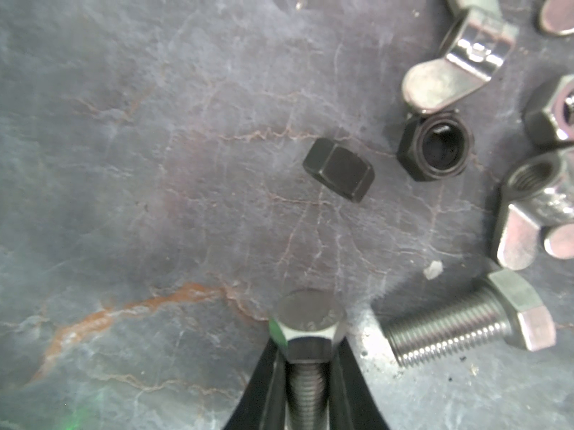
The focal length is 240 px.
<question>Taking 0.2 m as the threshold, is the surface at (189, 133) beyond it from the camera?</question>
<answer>No</answer>
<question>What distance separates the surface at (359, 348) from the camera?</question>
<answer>Approx. 0.099 m</answer>
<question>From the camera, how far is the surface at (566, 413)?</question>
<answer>Approx. 0.099 m</answer>
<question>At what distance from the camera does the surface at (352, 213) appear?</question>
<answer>Approx. 0.092 m</answer>
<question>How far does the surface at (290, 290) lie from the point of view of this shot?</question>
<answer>Approx. 0.097 m</answer>
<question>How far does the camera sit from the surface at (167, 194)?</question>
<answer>Approx. 0.094 m</answer>
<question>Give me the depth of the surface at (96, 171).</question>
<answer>Approx. 0.094 m</answer>
